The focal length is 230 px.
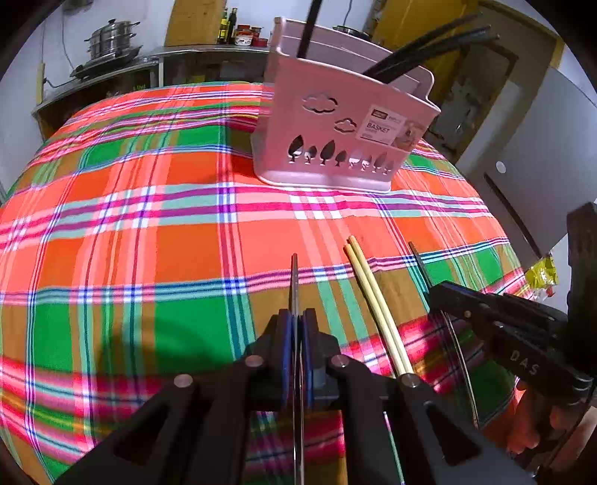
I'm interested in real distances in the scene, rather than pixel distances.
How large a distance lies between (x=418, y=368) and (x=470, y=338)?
0.235 feet

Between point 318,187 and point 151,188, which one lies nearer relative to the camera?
point 151,188

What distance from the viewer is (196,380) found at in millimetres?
66

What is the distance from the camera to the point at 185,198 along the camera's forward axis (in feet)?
0.50

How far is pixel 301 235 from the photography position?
162 mm

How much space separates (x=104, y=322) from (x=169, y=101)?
0.35 m

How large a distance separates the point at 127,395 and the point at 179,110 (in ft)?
1.04

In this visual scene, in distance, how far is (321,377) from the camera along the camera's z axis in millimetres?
73

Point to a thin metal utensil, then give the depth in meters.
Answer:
(295,276), 0.138 meters

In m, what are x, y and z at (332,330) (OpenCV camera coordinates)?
(0.022, 0.044, 0.129)

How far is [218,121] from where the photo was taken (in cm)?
22.0

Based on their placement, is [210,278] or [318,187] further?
[318,187]

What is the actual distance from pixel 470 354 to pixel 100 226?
0.30 metres

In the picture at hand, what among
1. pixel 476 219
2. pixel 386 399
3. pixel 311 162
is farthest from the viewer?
pixel 476 219

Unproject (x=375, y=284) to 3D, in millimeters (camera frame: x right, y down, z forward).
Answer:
(55, 19, 150)

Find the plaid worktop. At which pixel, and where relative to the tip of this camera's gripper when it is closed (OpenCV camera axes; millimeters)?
[149,224], offset (-100, -57, 4)

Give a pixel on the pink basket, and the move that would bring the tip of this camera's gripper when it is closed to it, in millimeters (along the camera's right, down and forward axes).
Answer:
[336, 131], offset (32, -131, 26)

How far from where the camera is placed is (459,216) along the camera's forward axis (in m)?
0.24

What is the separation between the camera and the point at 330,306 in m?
0.14

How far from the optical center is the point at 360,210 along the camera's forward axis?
0.19 meters
